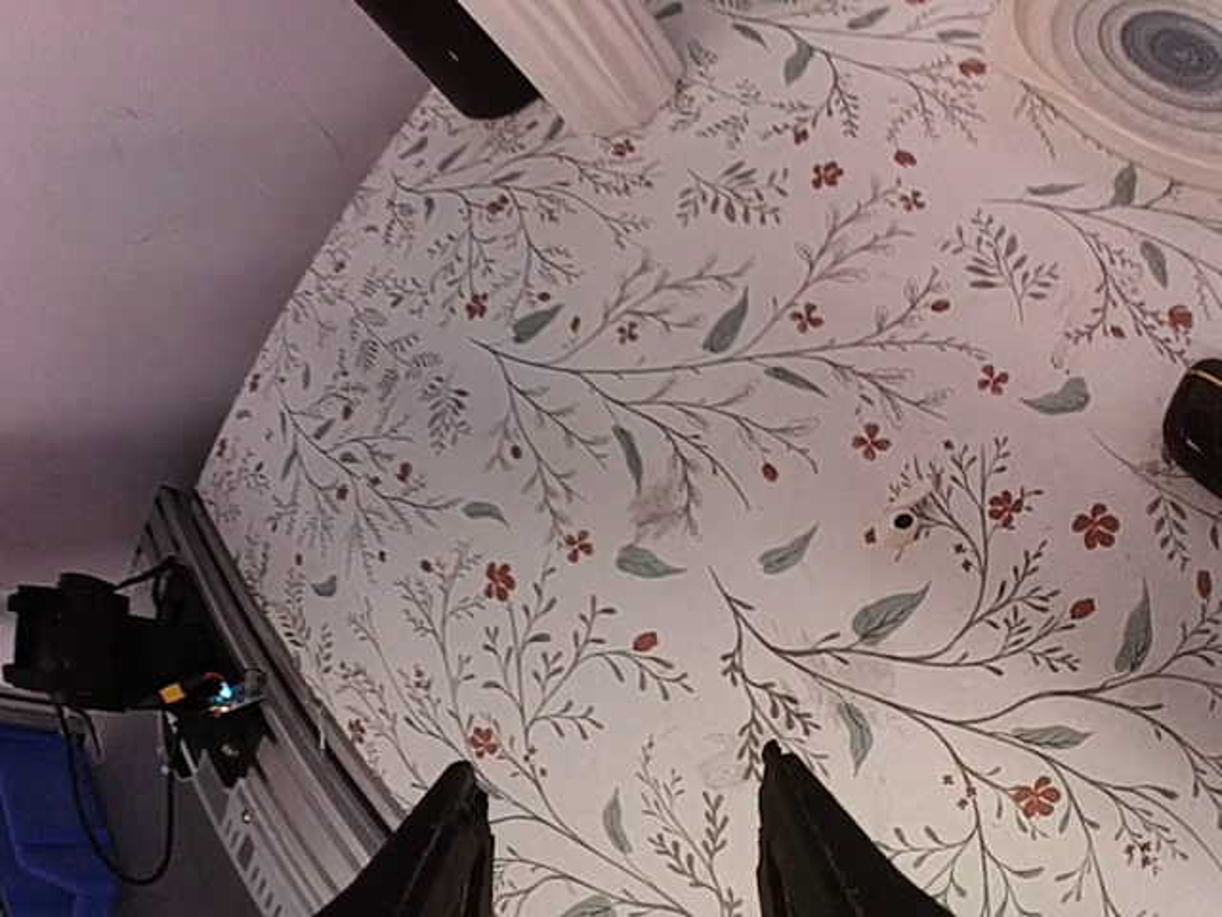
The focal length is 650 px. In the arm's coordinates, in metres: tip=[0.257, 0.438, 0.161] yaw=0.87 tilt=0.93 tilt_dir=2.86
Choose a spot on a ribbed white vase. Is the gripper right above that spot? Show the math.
Ribbed white vase: at (596, 58)
Where the gripper would land: (818, 729)
Offset right in the picture ≈ -0.052 m
Offset up in the picture ≈ 0.324 m
Picture right, in the arm's axes = (cos(yaw), sin(yaw)) = (cos(0.87), sin(0.87)) = (0.645, 0.764)
Picture up, in the arm's axes = (-sin(yaw), cos(yaw)) = (-0.764, 0.645)
Move = offset right × picture right + offset up × picture up = -0.052 × (0.645, 0.764) + 0.324 × (-0.764, 0.645) = (-0.281, 0.169) m
New position = tip + move = (0.257, 0.438) + (-0.281, 0.169) = (-0.024, 0.607) m
Length of the move = √((-0.281)² + 0.169²) = 0.328 m
Lined up (within 0.02 m)? 0.328 ≥ 0.02, so no
